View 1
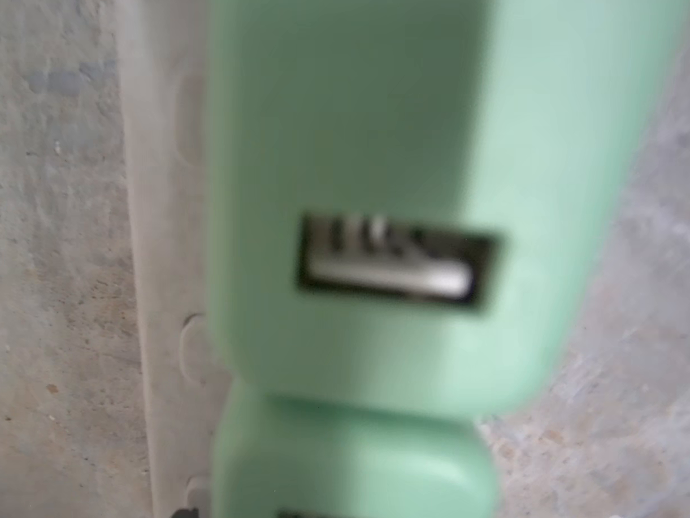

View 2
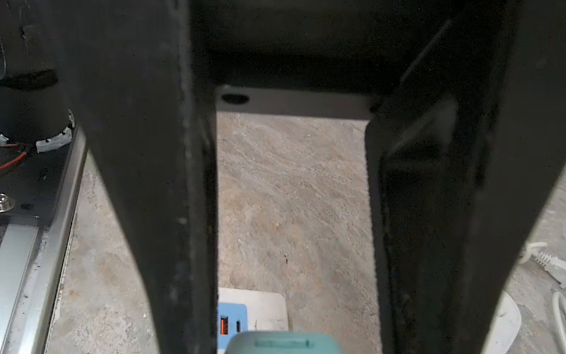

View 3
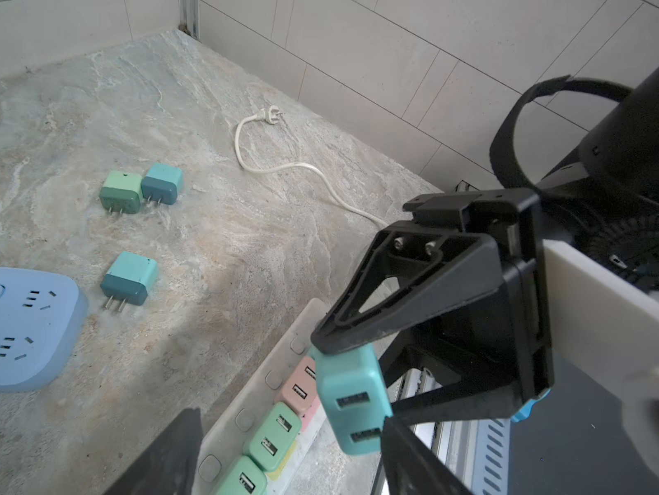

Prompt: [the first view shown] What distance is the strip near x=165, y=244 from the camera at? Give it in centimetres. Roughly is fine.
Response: 7 centimetres

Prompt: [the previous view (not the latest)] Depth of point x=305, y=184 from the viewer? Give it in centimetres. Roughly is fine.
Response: 47 centimetres

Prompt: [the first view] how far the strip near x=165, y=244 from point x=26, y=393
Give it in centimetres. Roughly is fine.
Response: 10 centimetres

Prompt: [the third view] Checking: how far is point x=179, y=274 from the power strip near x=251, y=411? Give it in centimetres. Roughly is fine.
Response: 17 centimetres

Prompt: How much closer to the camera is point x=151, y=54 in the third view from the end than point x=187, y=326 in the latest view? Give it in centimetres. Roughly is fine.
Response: 22 centimetres

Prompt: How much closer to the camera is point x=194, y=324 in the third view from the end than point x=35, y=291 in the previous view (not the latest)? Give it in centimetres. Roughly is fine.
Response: 22 centimetres

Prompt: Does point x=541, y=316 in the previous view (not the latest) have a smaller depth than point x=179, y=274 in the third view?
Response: no

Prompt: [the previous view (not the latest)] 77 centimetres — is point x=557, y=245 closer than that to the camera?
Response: yes

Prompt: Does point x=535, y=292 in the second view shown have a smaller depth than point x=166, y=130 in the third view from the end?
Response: no

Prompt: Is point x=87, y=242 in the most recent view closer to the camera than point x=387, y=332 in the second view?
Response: no

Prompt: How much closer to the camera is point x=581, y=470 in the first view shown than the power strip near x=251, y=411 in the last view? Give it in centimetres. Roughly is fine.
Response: 11 centimetres

